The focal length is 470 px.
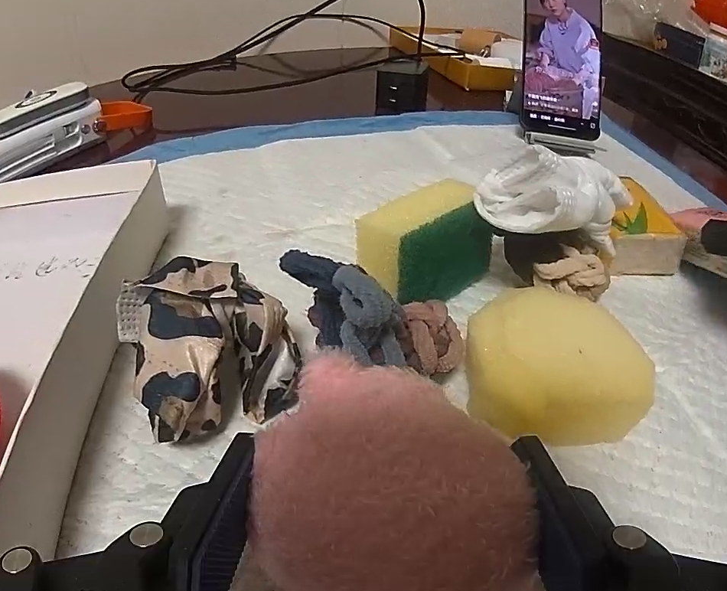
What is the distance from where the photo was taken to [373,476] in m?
0.090

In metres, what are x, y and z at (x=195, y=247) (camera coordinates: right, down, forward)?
(-0.088, -0.026, 0.236)

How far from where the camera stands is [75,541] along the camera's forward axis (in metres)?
0.114

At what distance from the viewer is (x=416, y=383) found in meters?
0.111

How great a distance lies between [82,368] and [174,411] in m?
0.046

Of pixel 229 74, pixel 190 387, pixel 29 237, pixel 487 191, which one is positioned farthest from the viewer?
pixel 229 74

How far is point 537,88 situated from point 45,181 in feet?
1.207

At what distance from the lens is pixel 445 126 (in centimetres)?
37.8

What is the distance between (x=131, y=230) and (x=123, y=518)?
4.79 inches

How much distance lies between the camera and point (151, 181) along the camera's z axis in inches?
8.47

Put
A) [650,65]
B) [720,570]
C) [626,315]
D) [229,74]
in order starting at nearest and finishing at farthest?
[720,570] < [626,315] < [229,74] < [650,65]

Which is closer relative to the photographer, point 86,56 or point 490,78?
point 490,78

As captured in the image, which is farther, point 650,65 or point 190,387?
point 650,65

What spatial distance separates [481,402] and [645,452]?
68mm

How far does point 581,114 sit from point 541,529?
0.368 m

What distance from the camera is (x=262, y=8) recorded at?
0.621m

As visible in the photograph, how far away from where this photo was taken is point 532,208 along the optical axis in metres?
0.169

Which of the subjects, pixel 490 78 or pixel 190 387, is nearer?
pixel 190 387

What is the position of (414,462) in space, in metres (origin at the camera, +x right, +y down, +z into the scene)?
(0.010, 0.034, 0.091)

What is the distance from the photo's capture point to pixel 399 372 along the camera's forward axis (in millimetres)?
114

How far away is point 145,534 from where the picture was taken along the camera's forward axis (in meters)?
0.071

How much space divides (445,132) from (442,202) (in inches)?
8.14

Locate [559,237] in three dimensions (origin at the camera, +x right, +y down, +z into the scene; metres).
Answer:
(0.084, -0.026, 0.192)
